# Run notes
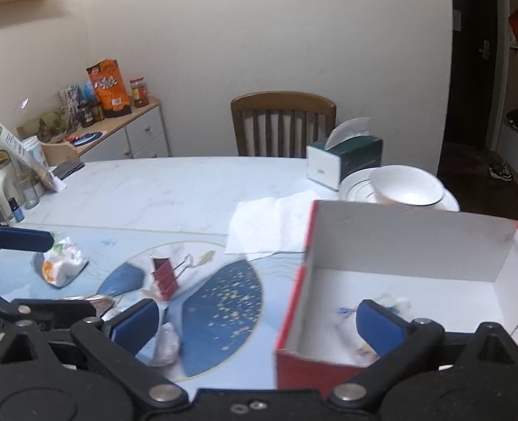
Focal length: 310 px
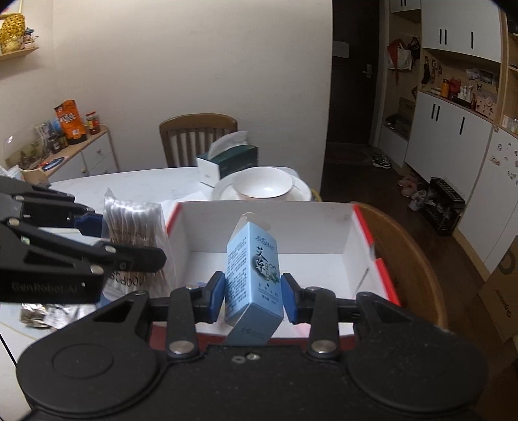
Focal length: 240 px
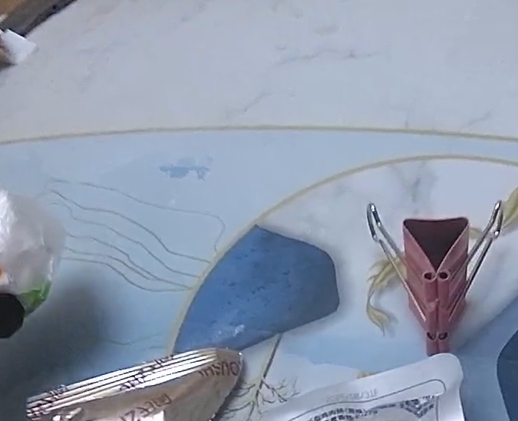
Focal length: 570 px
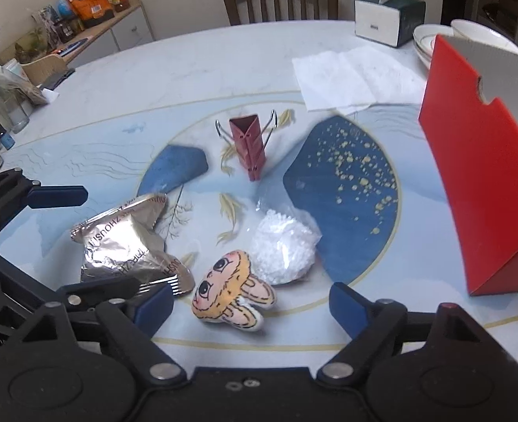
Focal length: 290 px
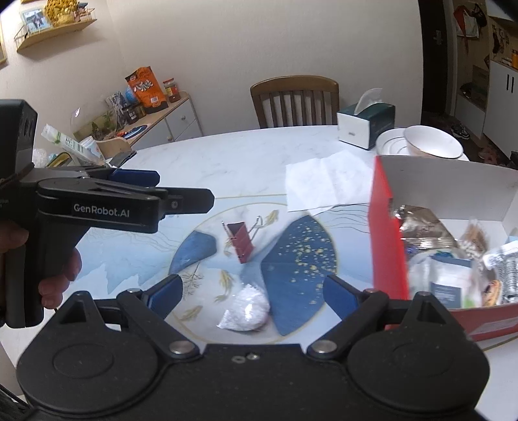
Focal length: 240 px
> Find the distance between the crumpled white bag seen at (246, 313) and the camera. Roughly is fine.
About 254 millimeters from the camera.
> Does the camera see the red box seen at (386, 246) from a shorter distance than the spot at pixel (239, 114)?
yes
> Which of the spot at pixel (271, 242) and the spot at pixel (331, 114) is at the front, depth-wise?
The spot at pixel (271, 242) is in front.
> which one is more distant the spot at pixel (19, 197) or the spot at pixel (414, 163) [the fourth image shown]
I think the spot at pixel (414, 163).
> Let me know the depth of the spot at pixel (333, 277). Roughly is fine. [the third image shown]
It's roughly 263 millimeters from the lens.
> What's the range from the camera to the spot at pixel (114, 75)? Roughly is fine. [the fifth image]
Maybe 1000 millimeters.
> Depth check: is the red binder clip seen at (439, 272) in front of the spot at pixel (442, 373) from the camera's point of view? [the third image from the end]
no
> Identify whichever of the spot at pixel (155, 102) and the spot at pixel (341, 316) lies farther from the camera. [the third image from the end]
That would be the spot at pixel (155, 102).
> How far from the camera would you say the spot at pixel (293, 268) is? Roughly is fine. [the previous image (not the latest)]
The spot at pixel (293, 268) sits about 187 millimeters away.
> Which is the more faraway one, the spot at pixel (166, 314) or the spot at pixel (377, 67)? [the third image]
The spot at pixel (377, 67) is more distant.
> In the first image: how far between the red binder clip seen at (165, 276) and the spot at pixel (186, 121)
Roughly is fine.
Around 1169 millimeters.
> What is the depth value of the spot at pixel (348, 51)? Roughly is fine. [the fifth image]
892 millimeters from the camera.
